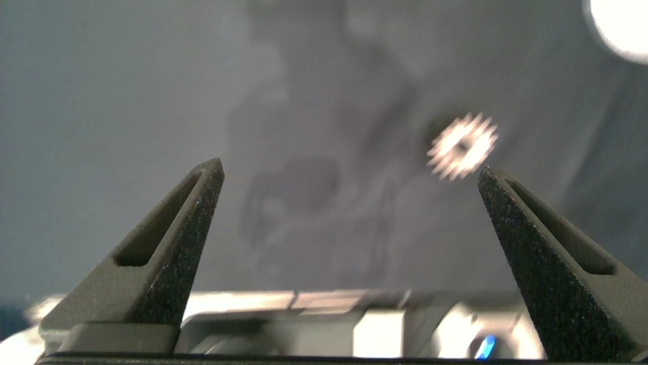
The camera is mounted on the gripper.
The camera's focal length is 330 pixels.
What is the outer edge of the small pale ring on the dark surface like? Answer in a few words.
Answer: Jagged, with teeth all around
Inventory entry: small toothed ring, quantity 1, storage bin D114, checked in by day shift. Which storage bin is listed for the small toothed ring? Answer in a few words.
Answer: Bin D114
Range to the spot at (444, 203)? (Unit: meters)
Answer: 0.289m
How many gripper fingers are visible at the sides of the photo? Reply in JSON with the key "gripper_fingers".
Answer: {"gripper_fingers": 2}
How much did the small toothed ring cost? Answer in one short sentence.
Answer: The photo doesn't show what it cost, so I can't tell.
